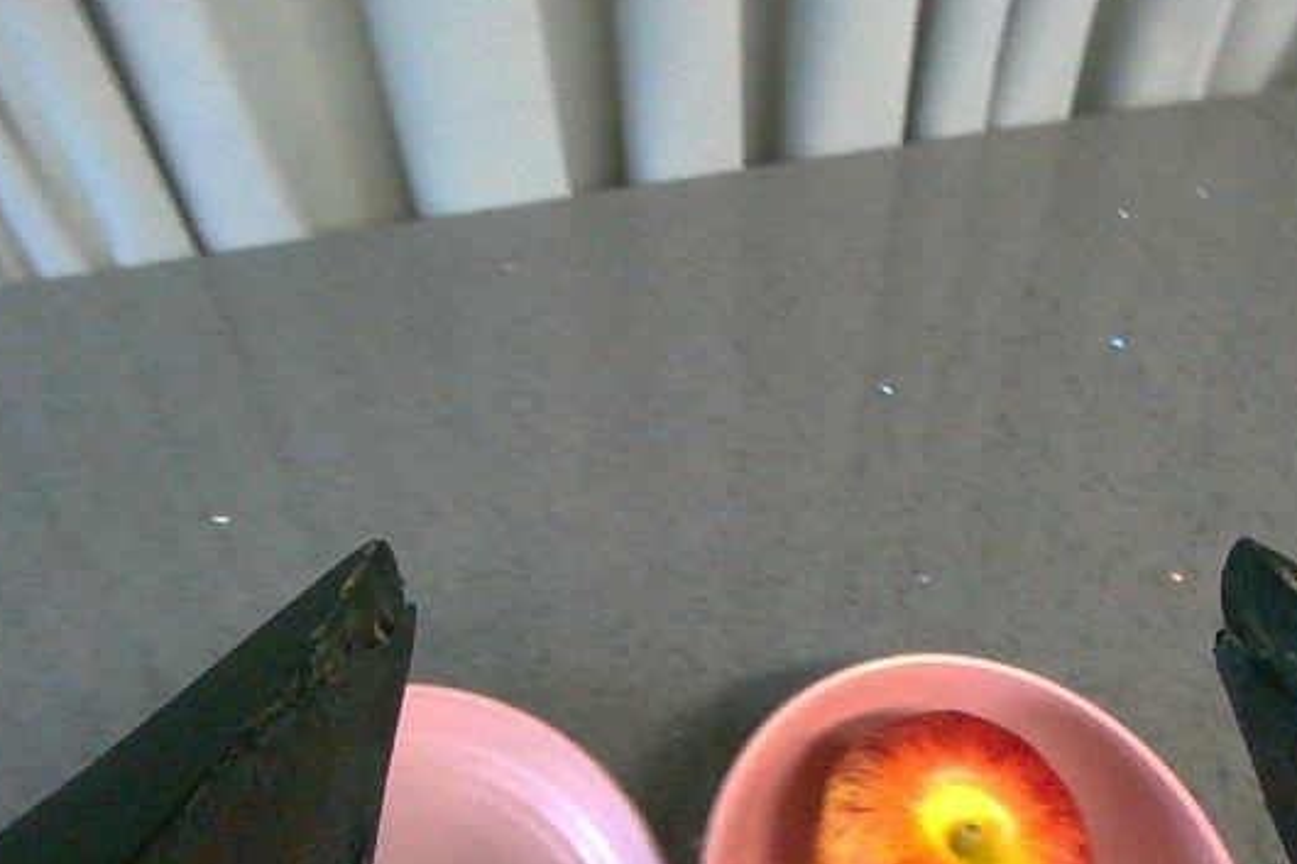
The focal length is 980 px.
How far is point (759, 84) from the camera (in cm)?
58.7
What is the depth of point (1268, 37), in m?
0.669
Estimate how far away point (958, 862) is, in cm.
23.8
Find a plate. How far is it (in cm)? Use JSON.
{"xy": [502, 823], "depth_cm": 29.5}
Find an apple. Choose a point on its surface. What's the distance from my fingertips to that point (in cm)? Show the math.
Where the fingertips would meet: pixel (791, 555), depth ≈ 10.2 cm
Apple: pixel (948, 823), depth ≈ 24.6 cm
Ahead = object depth − fingertip depth = 24.6 − 10.2 = 14.4 cm
Right of the fingertips ≈ 5.2 cm
Down from the fingertips ≈ 9.9 cm
Straight-line distance = √(ahead² + right² + down²) = √(14.4² + 5.2² + 9.9²) = 18.2 cm
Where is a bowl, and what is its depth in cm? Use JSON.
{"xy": [1161, 860], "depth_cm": 25.5}
